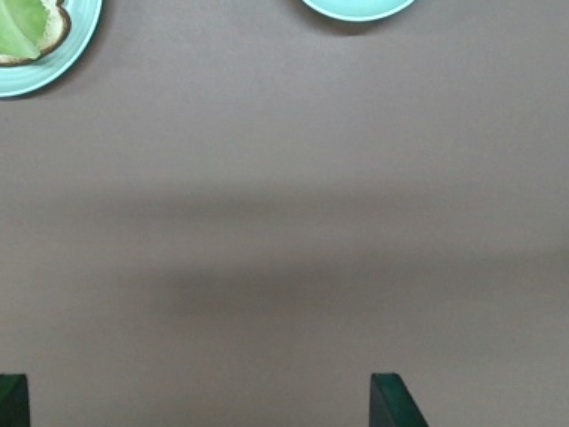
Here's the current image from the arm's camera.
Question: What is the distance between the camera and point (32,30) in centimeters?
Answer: 46 centimeters

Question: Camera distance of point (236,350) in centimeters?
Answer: 57 centimeters

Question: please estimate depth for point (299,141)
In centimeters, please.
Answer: 53 centimeters

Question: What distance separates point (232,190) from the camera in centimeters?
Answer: 54 centimeters

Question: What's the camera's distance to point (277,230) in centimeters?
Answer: 55 centimeters

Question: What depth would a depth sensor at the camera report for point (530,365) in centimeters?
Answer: 59 centimeters

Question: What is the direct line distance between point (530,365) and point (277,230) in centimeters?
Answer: 28 centimeters

